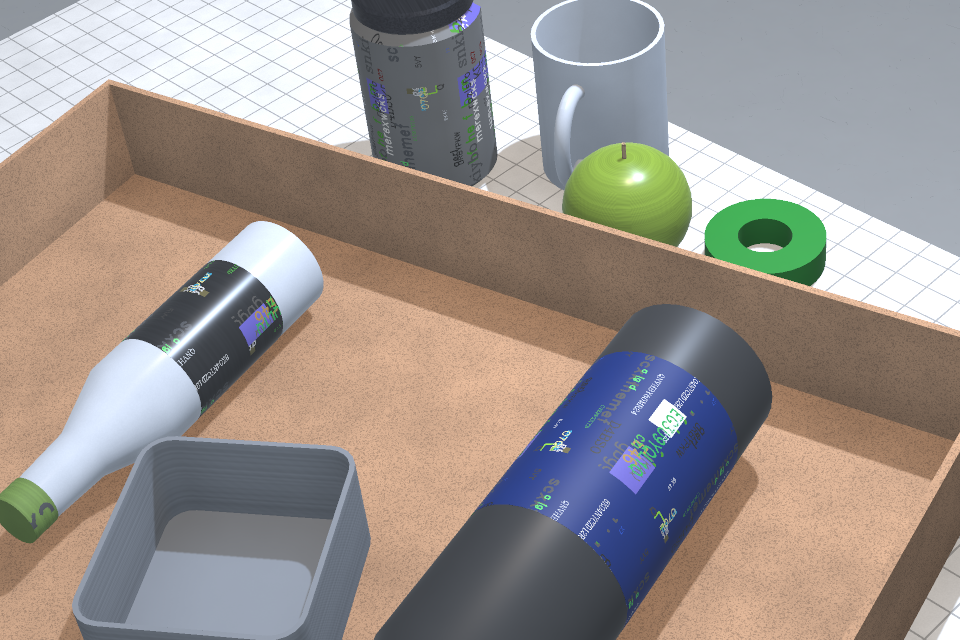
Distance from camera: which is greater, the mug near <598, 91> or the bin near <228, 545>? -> The mug
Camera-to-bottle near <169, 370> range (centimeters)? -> About 93.1 cm
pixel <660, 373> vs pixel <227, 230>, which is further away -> Pixel <227, 230>
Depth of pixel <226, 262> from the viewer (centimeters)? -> About 98.5 cm
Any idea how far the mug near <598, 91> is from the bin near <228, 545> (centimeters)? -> About 35.8 cm
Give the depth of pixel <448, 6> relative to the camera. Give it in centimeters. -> About 103.1 cm
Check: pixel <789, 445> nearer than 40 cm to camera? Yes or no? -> No
